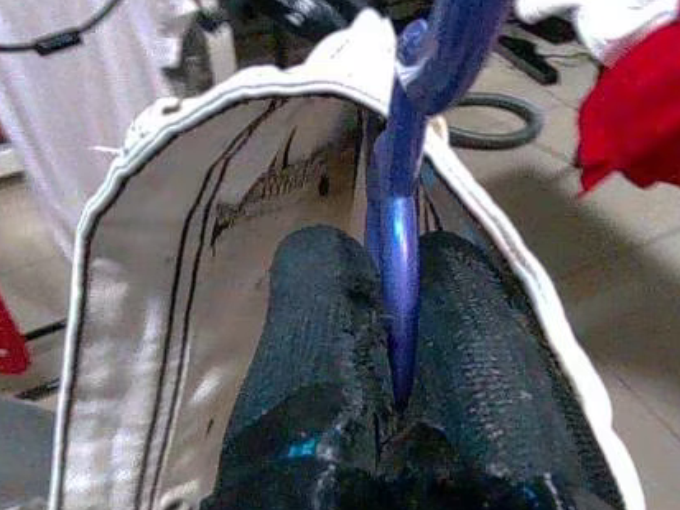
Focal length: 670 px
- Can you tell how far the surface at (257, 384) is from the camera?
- The surface at (257, 384) sits about 6.6 centimetres away.
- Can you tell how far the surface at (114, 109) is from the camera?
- The surface at (114, 109) sits about 93.9 centimetres away.
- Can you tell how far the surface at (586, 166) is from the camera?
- The surface at (586, 166) sits about 61.9 centimetres away.
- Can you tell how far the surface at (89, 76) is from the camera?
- The surface at (89, 76) sits about 90.5 centimetres away.
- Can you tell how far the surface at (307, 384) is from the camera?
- The surface at (307, 384) sits about 6.3 centimetres away.
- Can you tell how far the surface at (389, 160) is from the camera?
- The surface at (389, 160) sits about 7.8 centimetres away.
